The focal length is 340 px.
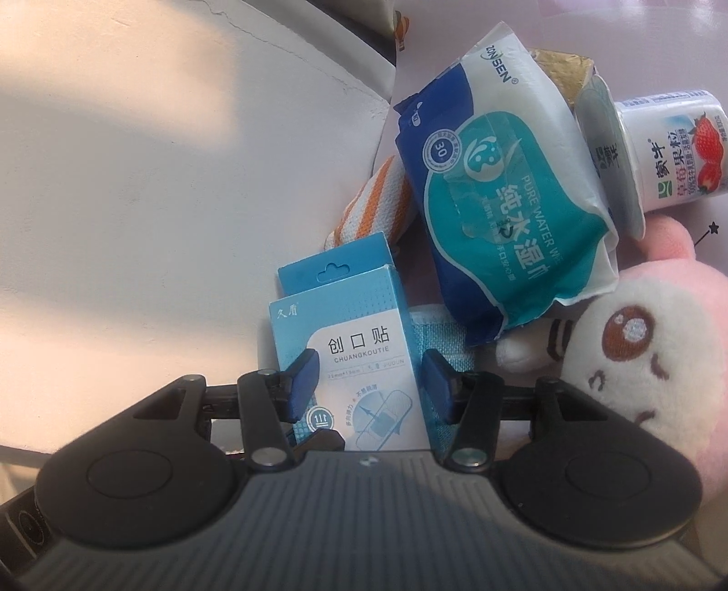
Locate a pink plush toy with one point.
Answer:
(637,345)

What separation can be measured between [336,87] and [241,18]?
0.086 metres

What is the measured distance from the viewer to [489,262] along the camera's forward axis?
0.134 meters

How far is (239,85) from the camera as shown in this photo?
0.539ft

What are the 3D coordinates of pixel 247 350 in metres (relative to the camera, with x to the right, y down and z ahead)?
(-0.075, 0.044, 0.195)

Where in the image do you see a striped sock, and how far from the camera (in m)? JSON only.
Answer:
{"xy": [377, 204], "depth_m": 0.186}

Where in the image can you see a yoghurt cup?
(669, 145)

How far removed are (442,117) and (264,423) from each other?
0.142 m

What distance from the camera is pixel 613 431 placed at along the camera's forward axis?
0.181ft

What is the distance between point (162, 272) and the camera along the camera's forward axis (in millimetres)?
153

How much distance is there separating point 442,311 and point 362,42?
0.713 ft

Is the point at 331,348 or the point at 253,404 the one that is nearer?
the point at 253,404

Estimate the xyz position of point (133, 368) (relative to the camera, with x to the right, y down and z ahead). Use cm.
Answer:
(-12.5, 4.7, 14.4)

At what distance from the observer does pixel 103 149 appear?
0.118 m

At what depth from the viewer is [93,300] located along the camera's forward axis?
0.126m

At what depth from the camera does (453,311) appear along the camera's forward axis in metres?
0.153

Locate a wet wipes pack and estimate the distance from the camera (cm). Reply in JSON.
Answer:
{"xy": [500, 204], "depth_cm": 12.7}

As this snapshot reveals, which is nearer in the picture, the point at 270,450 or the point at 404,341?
the point at 270,450

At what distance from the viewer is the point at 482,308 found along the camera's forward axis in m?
0.144

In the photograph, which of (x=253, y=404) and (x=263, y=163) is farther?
(x=263, y=163)

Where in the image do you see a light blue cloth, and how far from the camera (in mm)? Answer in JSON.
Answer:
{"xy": [436, 336], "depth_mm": 164}

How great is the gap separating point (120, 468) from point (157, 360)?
130 mm
